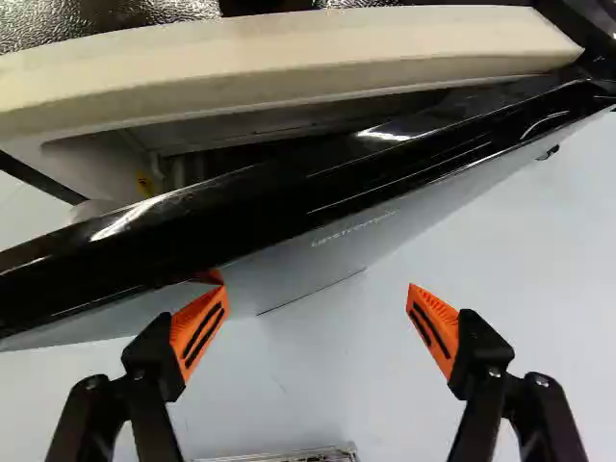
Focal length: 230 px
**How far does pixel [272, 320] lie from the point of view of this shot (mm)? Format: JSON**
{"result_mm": 838}

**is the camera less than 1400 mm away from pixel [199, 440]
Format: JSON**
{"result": true}

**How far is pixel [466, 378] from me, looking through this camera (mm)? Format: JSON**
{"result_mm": 112}

